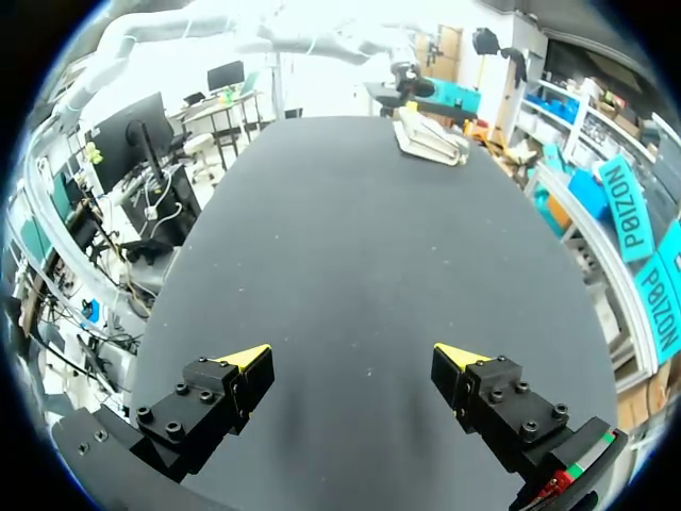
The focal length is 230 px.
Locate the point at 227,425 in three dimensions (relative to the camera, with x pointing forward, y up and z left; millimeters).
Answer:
(57, -58, 45)

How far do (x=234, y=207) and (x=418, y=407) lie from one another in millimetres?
371

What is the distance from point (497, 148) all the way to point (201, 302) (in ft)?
12.33

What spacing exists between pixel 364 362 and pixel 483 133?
376.9cm

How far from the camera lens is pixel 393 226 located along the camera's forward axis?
1.000 ft

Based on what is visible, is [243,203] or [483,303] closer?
[483,303]

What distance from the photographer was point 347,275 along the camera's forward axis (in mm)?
250

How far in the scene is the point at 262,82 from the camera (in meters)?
1.52

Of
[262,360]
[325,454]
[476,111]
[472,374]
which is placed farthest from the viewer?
[476,111]

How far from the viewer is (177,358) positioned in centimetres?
17.2

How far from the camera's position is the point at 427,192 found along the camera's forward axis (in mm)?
368

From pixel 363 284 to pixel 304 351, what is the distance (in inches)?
3.72

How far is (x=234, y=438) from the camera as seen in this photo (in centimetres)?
13.5

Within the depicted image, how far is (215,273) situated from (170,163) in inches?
137.09

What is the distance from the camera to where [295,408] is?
161 mm

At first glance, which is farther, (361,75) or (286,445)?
(361,75)

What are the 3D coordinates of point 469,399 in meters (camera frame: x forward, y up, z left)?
(0.065, -0.051, -0.044)

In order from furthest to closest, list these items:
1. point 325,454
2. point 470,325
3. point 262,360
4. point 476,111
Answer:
point 476,111 > point 470,325 > point 325,454 > point 262,360

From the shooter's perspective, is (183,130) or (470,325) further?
(183,130)

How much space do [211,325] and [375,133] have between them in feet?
1.95

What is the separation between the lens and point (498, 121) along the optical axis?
7.806 feet

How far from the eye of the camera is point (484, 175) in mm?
448

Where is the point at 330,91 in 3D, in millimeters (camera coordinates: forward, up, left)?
(2231, 2197, 280)
